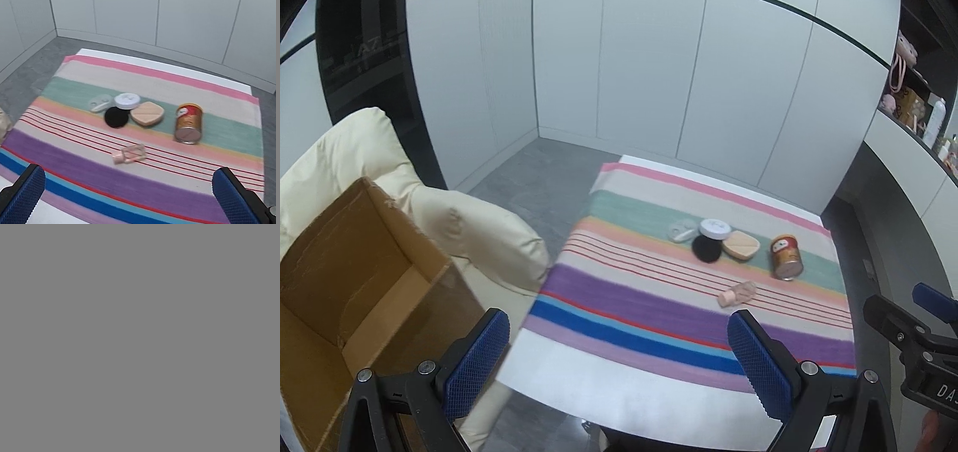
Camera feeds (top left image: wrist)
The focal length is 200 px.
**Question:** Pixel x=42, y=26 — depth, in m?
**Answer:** 1.364

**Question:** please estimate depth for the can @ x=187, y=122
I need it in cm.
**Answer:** 36.6

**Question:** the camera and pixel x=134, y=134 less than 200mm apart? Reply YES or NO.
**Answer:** NO

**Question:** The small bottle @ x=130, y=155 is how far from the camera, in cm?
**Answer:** 36.8

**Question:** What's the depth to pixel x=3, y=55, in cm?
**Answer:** 111.0

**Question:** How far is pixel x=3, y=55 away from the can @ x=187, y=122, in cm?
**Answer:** 132.0

